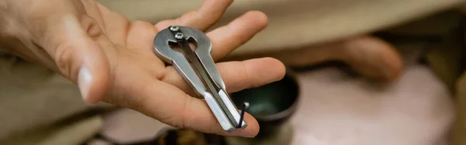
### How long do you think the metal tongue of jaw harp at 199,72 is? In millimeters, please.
approx. 91 millimeters

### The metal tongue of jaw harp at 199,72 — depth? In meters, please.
approx. 0.544 meters

